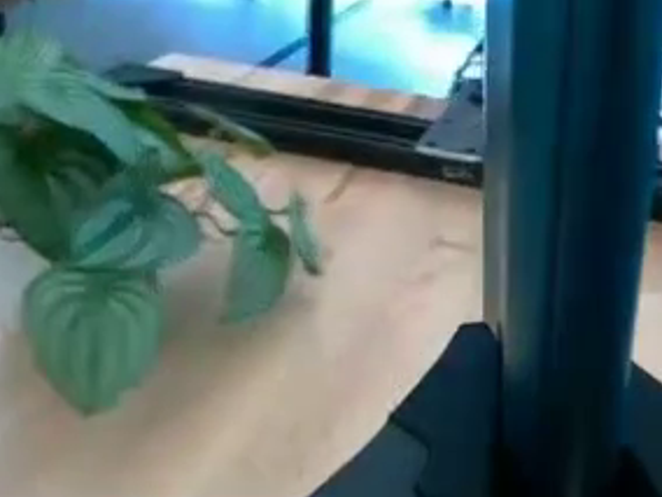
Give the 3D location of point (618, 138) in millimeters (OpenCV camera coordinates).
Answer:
(23, -9, 57)

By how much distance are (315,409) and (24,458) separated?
4.86 inches

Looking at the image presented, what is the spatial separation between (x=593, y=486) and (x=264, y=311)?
0.338m

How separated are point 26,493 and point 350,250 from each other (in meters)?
0.230

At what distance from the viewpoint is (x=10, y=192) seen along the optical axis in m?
0.339

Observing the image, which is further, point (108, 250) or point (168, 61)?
point (168, 61)

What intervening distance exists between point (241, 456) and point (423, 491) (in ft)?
0.963

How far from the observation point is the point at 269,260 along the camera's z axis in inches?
15.66

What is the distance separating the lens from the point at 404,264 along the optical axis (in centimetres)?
47.6

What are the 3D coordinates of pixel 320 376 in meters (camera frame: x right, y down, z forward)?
(-0.003, 0.064, 0.386)

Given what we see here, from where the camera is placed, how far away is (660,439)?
6.7 centimetres

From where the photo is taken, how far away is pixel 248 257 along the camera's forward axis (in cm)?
38.9

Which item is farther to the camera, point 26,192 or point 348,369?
point 348,369

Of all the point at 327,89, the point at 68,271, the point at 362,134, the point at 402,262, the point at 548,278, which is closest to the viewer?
the point at 548,278

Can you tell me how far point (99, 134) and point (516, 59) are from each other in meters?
0.310

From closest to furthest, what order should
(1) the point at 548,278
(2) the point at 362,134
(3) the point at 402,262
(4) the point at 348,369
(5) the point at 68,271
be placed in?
(1) the point at 548,278 → (5) the point at 68,271 → (4) the point at 348,369 → (3) the point at 402,262 → (2) the point at 362,134

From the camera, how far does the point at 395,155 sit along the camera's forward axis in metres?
0.585

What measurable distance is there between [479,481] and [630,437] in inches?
0.65

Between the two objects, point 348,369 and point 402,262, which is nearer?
point 348,369

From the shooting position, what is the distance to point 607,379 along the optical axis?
65mm

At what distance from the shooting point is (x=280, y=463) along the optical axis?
33.8 cm

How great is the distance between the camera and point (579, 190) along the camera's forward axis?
59mm

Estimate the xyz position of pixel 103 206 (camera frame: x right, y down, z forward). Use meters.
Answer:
(-0.094, -0.018, 0.343)
